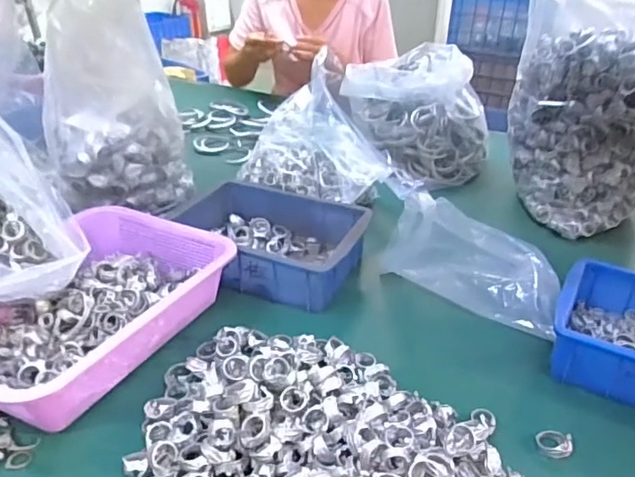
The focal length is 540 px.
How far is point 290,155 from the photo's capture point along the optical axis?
86.2 centimetres

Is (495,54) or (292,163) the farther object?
(495,54)

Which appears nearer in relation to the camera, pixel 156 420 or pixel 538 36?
pixel 156 420

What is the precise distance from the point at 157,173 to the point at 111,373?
32.2 centimetres

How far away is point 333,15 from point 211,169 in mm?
568

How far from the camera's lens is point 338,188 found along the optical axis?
2.734 ft

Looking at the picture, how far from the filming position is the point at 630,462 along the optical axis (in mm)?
474

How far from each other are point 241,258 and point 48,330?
0.221m

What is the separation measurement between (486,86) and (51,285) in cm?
246.7

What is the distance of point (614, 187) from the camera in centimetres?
81.5

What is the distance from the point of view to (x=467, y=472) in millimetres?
443

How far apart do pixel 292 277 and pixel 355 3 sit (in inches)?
37.00

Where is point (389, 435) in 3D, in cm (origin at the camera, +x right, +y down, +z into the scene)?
(6.1, 16.7, 44.3)

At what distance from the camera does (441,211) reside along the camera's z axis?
0.628m

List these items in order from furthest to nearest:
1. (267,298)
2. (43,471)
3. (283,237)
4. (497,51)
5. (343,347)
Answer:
(497,51)
(283,237)
(267,298)
(343,347)
(43,471)

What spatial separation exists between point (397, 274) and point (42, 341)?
1.411ft

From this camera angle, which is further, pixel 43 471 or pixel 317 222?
pixel 317 222

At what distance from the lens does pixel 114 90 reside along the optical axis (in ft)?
2.577

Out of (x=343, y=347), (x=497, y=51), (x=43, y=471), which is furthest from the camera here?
(x=497, y=51)

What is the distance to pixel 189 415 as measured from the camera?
0.509 meters

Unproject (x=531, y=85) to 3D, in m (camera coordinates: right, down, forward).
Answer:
(0.345, -0.245, 0.865)

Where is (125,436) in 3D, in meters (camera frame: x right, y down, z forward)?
(-0.171, 0.179, 0.498)

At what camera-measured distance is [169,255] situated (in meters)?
0.704
